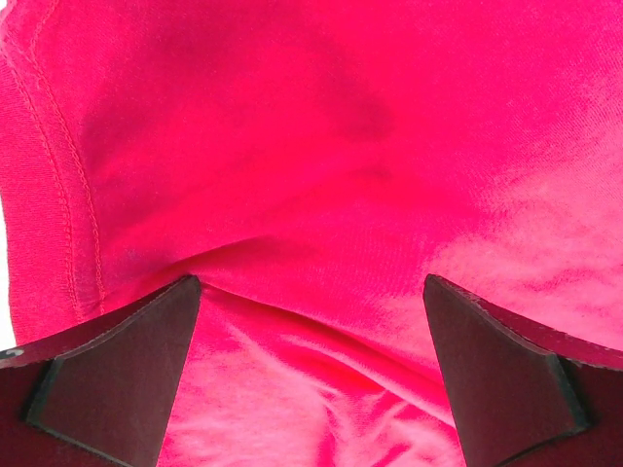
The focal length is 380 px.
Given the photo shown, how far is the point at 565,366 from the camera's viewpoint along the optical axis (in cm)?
6.5

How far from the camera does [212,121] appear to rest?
0.13m

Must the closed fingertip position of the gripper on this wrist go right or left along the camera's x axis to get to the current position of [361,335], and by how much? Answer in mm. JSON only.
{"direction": "right", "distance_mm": 25}

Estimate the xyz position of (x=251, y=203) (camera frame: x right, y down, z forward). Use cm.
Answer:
(-2.1, -1.3, 13.6)

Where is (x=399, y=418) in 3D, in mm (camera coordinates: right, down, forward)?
(49, 96, 203)

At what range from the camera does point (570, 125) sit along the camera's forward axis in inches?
5.62

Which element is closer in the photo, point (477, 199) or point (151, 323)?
point (151, 323)

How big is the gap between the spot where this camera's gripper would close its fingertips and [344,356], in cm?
4.8

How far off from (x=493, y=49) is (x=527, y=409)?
114 mm

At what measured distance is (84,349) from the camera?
0.252 ft

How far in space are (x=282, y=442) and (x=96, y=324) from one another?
14.3 centimetres

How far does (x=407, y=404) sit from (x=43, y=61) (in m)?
0.21

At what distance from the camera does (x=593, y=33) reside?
0.420 ft

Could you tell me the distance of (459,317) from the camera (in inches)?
4.42

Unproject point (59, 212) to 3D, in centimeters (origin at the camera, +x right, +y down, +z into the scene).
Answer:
(-8.5, -1.0, 12.8)

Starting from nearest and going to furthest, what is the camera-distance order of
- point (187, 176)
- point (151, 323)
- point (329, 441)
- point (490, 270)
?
1. point (151, 323)
2. point (187, 176)
3. point (490, 270)
4. point (329, 441)

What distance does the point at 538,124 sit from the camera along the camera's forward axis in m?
0.14

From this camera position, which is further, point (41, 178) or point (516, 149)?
point (516, 149)

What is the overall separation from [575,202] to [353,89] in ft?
0.35

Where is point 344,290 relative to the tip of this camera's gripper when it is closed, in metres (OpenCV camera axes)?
(0.016, 0.003, 0.008)

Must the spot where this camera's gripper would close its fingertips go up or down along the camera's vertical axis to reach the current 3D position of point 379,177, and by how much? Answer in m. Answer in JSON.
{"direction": "up", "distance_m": 0.041}

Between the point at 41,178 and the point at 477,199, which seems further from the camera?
the point at 477,199

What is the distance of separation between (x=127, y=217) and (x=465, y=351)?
0.394 feet

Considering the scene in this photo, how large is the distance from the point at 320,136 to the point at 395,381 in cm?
12.6

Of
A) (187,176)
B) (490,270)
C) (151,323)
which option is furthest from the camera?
(490,270)

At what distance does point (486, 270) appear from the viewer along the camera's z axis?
6.59 inches

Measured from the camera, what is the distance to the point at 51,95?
114 millimetres
